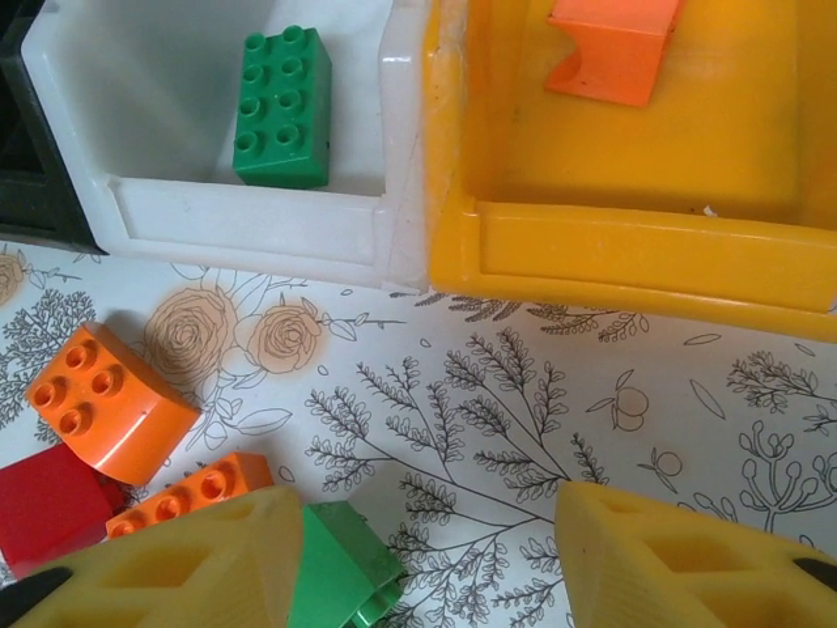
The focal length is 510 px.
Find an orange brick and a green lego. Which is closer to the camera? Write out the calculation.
Orange brick: pixel (237, 474), depth ≈ 15.5 cm
Green lego: pixel (283, 127), depth ≈ 18.9 cm
Comparison: 15.5 < 18.9
Closer to the camera: orange brick
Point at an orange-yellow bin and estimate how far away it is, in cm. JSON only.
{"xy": [525, 232], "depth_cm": 13.3}
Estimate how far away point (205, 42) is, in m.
0.202
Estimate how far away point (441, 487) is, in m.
0.161
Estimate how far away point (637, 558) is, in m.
0.064
